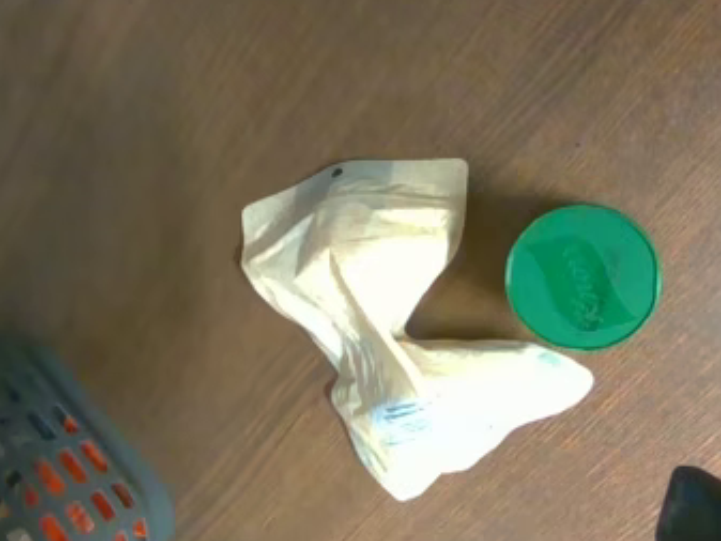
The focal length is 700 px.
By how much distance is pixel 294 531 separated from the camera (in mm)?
470

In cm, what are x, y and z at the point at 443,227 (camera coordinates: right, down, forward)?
(4.5, -2.4, 38.6)

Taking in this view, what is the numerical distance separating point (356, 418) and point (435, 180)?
0.486ft

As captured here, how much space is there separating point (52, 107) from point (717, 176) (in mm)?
452

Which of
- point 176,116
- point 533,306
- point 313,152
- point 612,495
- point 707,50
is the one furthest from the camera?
point 176,116

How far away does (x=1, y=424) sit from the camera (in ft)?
1.380

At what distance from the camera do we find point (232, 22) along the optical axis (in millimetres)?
459

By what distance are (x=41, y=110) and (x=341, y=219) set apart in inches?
11.32

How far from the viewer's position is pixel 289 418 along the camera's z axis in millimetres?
465

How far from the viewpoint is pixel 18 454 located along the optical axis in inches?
16.14

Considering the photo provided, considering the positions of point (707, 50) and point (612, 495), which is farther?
point (612, 495)

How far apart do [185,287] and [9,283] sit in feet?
0.553

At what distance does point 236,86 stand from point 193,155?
5.6 centimetres

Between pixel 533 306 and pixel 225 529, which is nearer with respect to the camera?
pixel 533 306

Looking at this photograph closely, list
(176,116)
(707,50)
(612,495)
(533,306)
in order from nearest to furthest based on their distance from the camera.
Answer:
(533,306), (707,50), (612,495), (176,116)

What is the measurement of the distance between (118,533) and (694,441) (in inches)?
13.39

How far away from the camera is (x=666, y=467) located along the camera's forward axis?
15.41 inches

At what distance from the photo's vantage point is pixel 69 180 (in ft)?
1.685

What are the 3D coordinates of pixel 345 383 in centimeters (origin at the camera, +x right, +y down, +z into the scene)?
(-1.0, 7.0, 43.4)

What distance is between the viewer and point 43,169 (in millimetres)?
521

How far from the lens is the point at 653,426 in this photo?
1.287 feet

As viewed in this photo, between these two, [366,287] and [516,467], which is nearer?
[366,287]

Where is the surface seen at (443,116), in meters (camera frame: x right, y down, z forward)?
(0.049, -0.092, 0.417)
